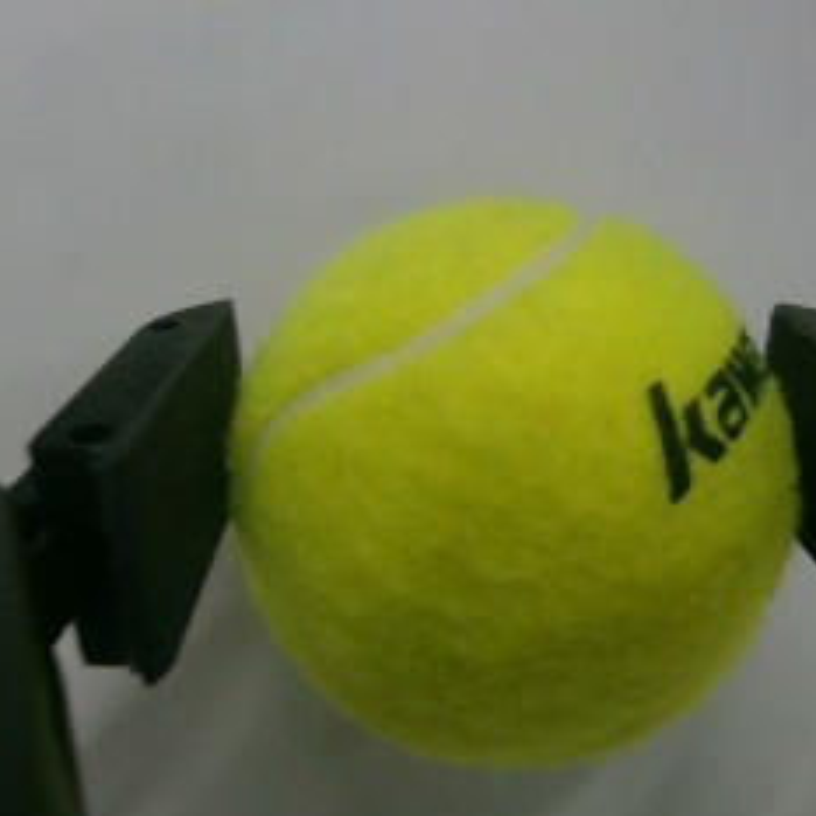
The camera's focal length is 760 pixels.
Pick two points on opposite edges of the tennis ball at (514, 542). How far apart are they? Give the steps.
True span ≈ 5.5 cm
Opposite edges: (514, 201), (514, 765)
Span in pixels = 765 − 201 = 564 px
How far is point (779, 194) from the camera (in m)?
0.159
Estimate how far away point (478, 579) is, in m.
0.062
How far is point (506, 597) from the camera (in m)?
0.063
